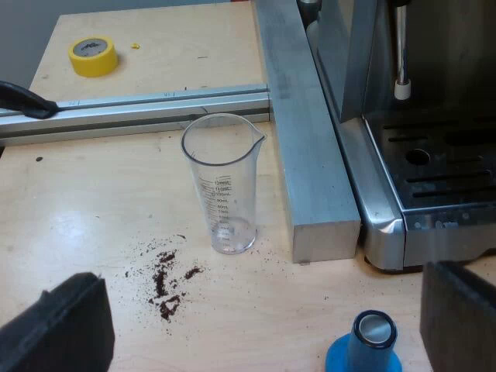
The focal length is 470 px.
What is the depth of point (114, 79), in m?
0.575
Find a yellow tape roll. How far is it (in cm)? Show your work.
Pixel: (91, 54)
Edge pixels: (71, 62), (114, 51)
Size in the image = √((114 − 71)² + (62 − 51)²) = 44 px
True size ≈ 5.4 cm
Depth = focal length × true size / size in the image = 470 × 5.4 / 44 = 57.7 cm
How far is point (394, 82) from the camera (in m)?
0.394
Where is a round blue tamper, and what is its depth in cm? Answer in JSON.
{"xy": [364, 350], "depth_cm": 27.2}
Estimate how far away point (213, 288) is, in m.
0.373
